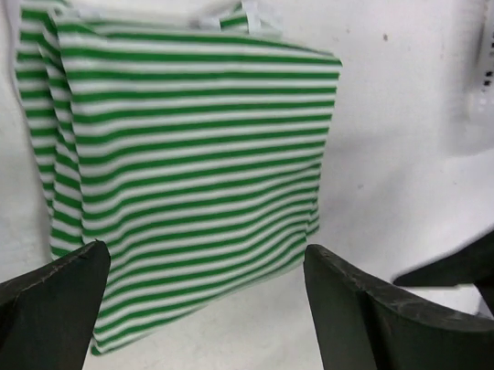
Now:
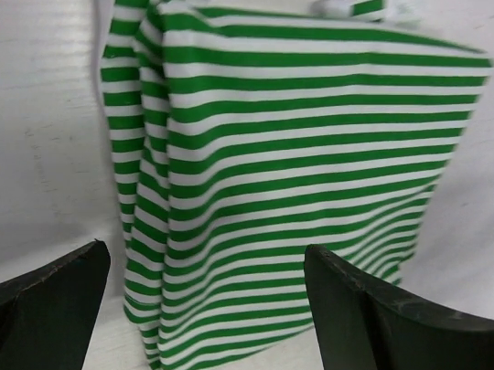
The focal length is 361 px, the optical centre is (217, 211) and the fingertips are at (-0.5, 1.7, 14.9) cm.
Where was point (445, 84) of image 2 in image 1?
[307, 79]
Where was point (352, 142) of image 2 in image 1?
[237, 127]
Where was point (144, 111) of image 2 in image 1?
[53, 102]
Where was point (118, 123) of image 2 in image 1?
[33, 113]
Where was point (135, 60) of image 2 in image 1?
[42, 62]
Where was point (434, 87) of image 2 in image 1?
[299, 81]
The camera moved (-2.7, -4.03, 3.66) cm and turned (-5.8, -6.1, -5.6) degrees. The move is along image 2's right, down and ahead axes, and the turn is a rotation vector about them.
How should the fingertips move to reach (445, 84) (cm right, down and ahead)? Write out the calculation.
Match in image 1: (307, 79)
Lens distortion: small
Corrected for the turn = (307, 79) rotated by (5.8, 6.1, 5.6) degrees = (370, 42)
Shift in x = 370 − 445 = -75 px
Pixels from centre = 370 − 217 = 153 px
Depth = (focal length × move right − pixels from centre × move ahead) / shift = (361 × (-2.7) − 153 × 3.66) / (-75) = (-974.7 − 559.98) / (-75) = -1534.68 / (-75) = 20.5 cm
Right of the camera ≈ 13.2 cm
Down from the camera ≈ -7.4 cm
From the fingertips = (right, down, depth) − fingertips = (13.2, -7.4, 20.5) − (-0.5, 1.7, 14.9) = (13.7, -9.1, 5.6) cm
If I closed now, would that point be between the fingertips? no
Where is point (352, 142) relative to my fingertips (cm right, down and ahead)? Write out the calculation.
Match in image 1: (237, 127)
Lens distortion: small
Corrected for the turn = (237, 127) rotated by (5.8, 6.1, 5.6) degrees = (287, 90)
Shift in x = 287 − 352 = -65 px
Pixels from centre = 287 − 217 = 70 px
Depth = (focal length × move right − pixels from centre × move ahead) / shift = (361 × (-2.7) − 70 × 3.66) / (-65) = (-974.7 − 256.2) / (-65) = -1230.9 / (-65) = 18.9 cm
Right of the camera = (x − centre x) × depth / focal length = (352 − 217) × 18.9 / 361 = 7.1 cm
Down from the camera = (y − centre y) × depth / focal length = (142 − 211) × 18.9 / 361 = -3.6 cm
From the fingertips = (right, down, depth) − fingertips = (7.1, -3.6, 18.9) − (-0.5, 1.7, 14.9) = (7.6, -5.3, 4.0) cm
If I closed now, would that point be between the fingertips? no
